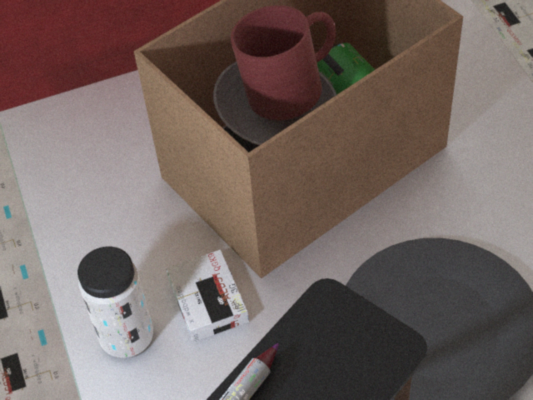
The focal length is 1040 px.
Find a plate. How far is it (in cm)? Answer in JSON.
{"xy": [455, 316], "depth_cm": 115.0}
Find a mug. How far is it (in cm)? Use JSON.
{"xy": [286, 72], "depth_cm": 110.5}
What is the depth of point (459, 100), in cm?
134.9
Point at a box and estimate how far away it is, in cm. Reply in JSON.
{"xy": [207, 295], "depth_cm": 115.8}
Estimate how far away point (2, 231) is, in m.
2.172
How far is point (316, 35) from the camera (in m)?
1.319
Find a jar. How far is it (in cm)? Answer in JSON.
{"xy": [115, 302], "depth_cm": 105.1}
